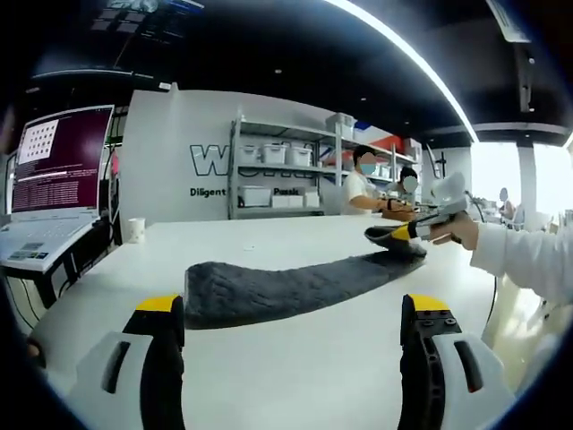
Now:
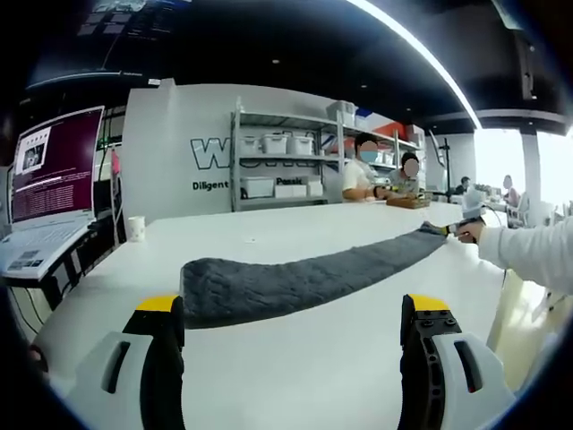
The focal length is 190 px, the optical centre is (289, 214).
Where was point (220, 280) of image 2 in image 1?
[224, 283]
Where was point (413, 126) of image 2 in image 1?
[410, 140]
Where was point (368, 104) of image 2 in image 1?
[367, 117]
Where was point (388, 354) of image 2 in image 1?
[385, 353]
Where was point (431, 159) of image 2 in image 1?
[427, 172]
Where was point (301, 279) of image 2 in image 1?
[302, 285]
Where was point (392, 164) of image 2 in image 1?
[389, 177]
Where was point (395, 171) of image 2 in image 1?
[392, 184]
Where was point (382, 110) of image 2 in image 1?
[381, 123]
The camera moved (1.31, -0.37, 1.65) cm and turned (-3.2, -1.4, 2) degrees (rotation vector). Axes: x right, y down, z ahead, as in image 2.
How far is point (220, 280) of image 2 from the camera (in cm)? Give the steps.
Same point in image 1: (224, 283)
Lens distortion: too large to triangulate
Depth by eye ≈ 25.1 cm
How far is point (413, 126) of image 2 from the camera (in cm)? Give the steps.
Same point in image 1: (410, 140)
Lens distortion: too large to triangulate
Depth by eye ≈ 398.4 cm
